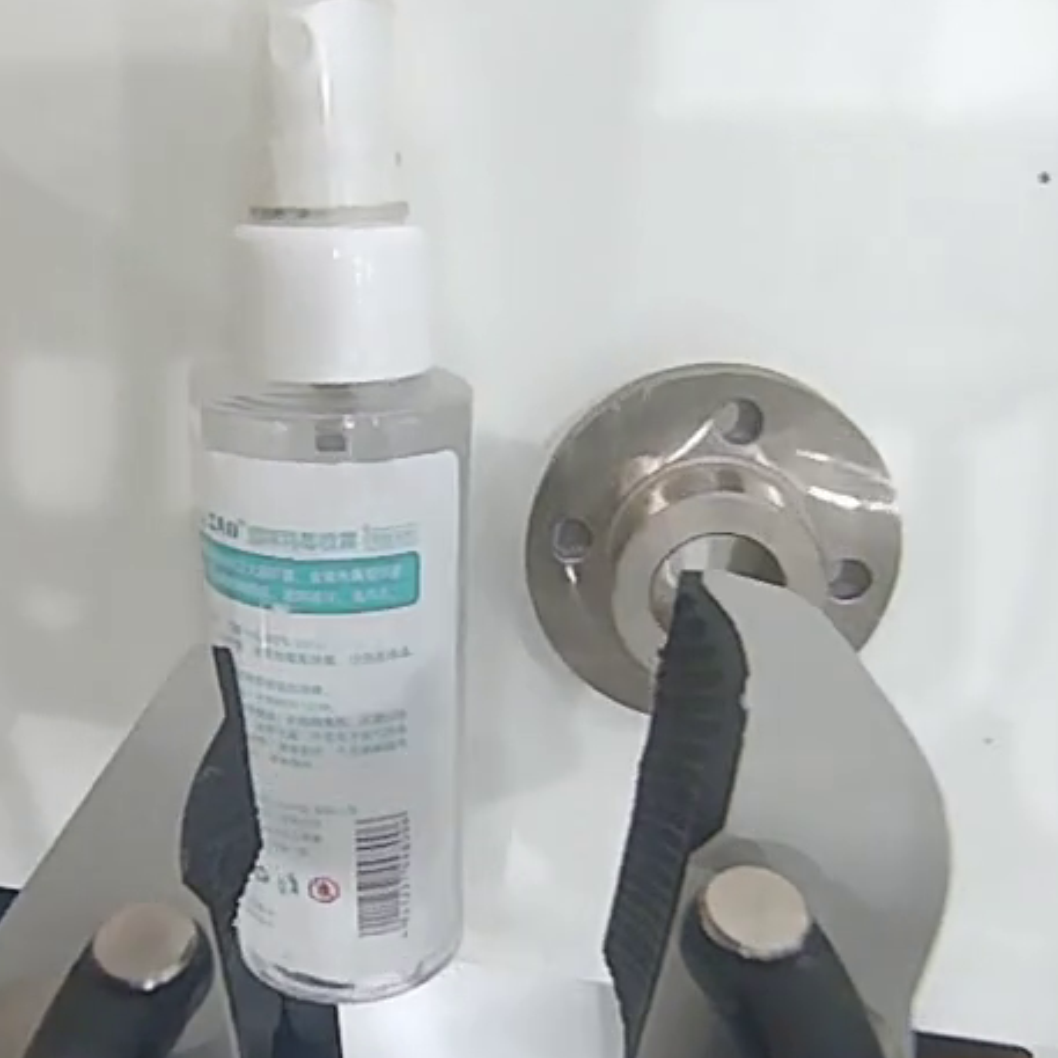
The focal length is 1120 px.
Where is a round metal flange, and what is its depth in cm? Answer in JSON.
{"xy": [716, 535], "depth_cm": 15.5}
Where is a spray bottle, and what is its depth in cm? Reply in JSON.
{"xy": [332, 584], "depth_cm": 14.5}
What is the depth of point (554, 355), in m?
0.17
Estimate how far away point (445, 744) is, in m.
0.17
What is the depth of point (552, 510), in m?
0.17
